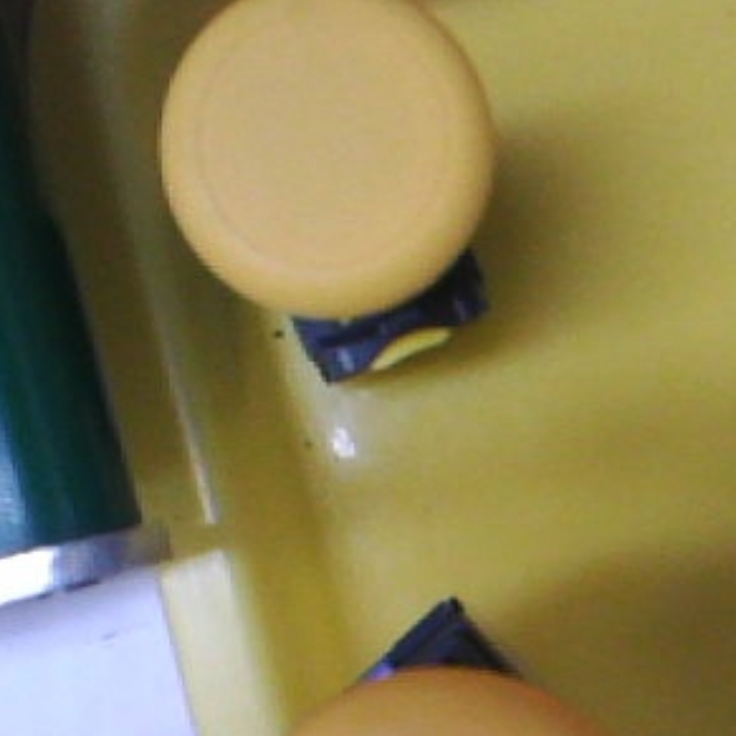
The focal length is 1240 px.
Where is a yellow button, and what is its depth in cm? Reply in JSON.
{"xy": [327, 132], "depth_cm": 14.3}
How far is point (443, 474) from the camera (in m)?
0.22
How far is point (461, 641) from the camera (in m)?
0.18
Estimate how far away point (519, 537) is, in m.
0.22
